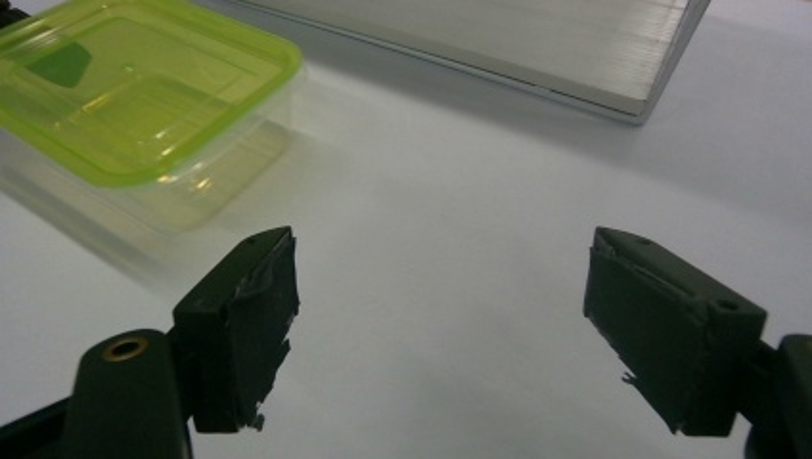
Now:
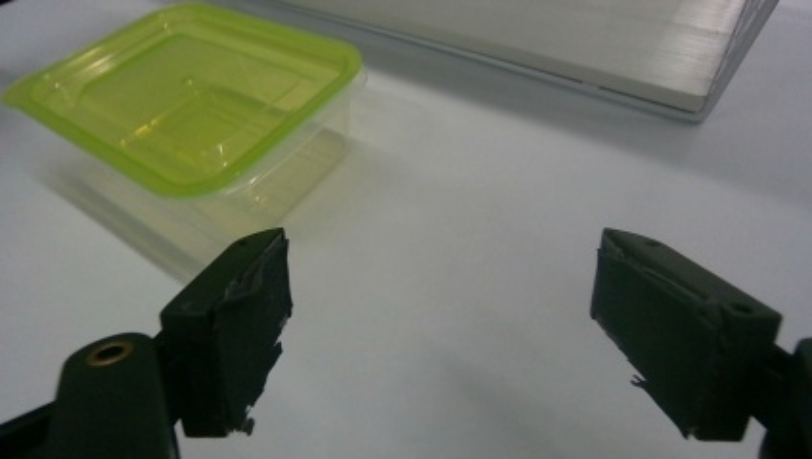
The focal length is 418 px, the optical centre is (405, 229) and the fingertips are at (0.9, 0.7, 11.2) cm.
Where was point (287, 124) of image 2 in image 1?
[230, 115]
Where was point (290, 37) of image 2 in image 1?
[231, 29]
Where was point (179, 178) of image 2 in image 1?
[115, 167]
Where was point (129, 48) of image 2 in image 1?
[64, 28]
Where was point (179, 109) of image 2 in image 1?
[116, 96]
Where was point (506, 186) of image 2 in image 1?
[459, 183]
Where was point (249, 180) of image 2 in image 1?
[190, 170]
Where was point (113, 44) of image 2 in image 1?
[47, 23]
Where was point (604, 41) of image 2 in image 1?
[554, 46]
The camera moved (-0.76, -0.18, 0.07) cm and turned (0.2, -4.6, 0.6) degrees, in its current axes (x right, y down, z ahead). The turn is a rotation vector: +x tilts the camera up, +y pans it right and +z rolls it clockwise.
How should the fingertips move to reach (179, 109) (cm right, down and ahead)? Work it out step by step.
Same point in image 1: (116, 96)
Lens distortion: small, but the parallax is too slight for a reliable depth
Depth by eye: about 24.8 cm
Right of the camera: about -13.6 cm
Down from the camera: about -7.1 cm
From the fingertips = (right, down, depth) - fingertips = (-13.6, -7.1, 24.8) - (0.9, 0.7, 11.2) = (-14.5, -7.8, 13.6) cm
If I closed now, would that point be between the fingertips? no
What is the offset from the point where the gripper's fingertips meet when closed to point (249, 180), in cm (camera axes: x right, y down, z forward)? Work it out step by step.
Same point in image 1: (190, 170)
Lens distortion: small
With the camera's turn undone = (190, 170) rotated by (-0.2, 4.6, -0.6) degrees = (230, 176)
Parallax in x = 230 - 249 = -19 px
Pixels from centre = 230 - 405 = -175 px
Depth = (focal length * move right - pixels from centre * move ahead) / parallax = (418 * (-0.76) - (-175) * 0.07) / (-19) = (-317.68 - (-12.25)) / (-19) = -305.43 / (-19) = 16.1 cm
Right of the camera = (x - centre x) * depth / focal length = (249 - 405) * 16.1 / 418 = -6.0 cm
Down from the camera = (y - centre y) * depth / focal length = (180 - 229) * 16.1 / 418 = -1.9 cm
From the fingertips = (right, down, depth) - fingertips = (-6.0, -1.9, 16.1) - (0.9, 0.7, 11.2) = (-6.9, -2.6, 4.9) cm
If I closed now, would that point be between the fingertips? no
